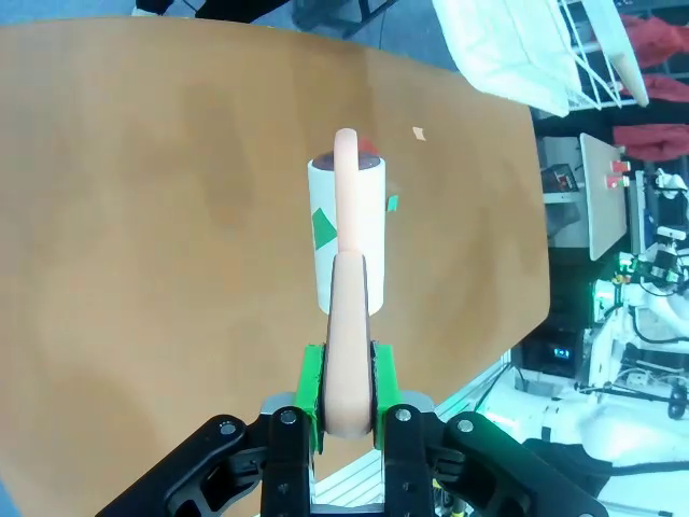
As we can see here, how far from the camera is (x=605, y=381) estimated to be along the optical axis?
6.028 ft

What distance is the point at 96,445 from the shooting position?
0.980 ft

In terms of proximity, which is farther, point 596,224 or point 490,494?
point 596,224

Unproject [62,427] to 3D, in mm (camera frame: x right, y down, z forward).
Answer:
(-266, 154, 278)

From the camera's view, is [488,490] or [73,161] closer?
[488,490]

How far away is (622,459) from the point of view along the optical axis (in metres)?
0.607

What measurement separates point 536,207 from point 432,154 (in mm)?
462

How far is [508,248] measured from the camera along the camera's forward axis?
80.4cm

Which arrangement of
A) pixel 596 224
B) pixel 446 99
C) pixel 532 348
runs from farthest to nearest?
pixel 532 348, pixel 596 224, pixel 446 99

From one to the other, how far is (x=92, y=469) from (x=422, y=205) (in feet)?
1.870

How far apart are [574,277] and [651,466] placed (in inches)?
52.45

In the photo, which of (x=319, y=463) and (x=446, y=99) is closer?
(x=319, y=463)

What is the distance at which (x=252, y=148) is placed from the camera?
41.3 cm

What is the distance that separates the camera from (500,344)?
78.7 centimetres

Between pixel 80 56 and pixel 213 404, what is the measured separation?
386 mm

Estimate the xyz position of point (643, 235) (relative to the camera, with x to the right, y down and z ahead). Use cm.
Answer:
(299.5, -29.0, 309.1)

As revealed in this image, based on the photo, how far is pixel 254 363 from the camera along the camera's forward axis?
420 mm

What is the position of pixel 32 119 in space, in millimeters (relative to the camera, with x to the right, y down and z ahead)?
(-285, -133, 257)

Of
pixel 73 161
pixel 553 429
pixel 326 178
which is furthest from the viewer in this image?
pixel 553 429

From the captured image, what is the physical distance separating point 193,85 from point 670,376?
5.015 m

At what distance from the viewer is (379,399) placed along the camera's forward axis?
118 mm

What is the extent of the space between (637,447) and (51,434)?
993 millimetres

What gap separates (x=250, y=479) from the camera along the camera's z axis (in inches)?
3.98
